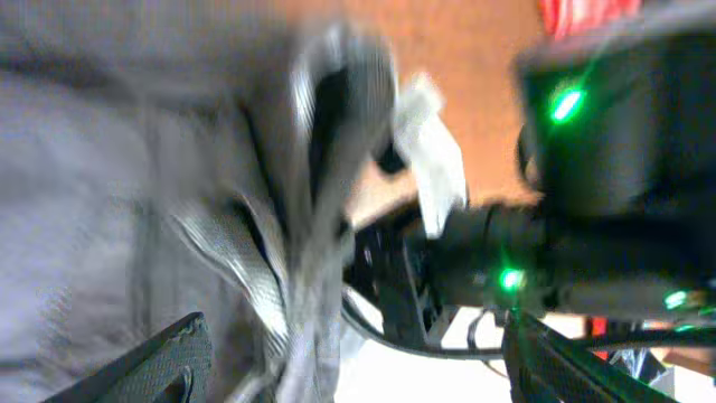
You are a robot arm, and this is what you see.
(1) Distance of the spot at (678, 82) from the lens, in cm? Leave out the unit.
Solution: 10.3
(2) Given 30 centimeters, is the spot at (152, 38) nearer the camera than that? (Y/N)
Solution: Y
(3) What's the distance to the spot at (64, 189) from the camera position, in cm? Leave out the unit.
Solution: 18.9
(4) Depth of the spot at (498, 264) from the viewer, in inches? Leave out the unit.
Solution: 6.4
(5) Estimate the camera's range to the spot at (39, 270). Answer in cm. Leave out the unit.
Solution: 18.5
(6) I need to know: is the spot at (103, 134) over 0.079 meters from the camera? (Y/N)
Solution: Y
